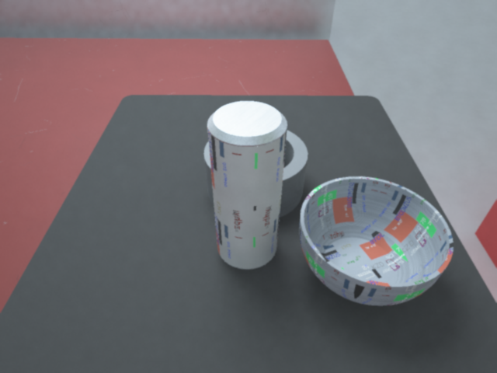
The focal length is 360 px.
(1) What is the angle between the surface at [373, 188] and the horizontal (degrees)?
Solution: About 87 degrees.
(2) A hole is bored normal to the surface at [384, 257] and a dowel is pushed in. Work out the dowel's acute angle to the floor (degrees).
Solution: About 90 degrees.
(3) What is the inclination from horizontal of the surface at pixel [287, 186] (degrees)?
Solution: About 90 degrees.
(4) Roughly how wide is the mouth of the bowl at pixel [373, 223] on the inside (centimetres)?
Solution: About 10.6 cm.
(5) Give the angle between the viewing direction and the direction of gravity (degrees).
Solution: About 49 degrees.
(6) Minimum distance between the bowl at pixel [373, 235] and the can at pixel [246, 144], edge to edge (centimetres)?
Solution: About 1.7 cm.
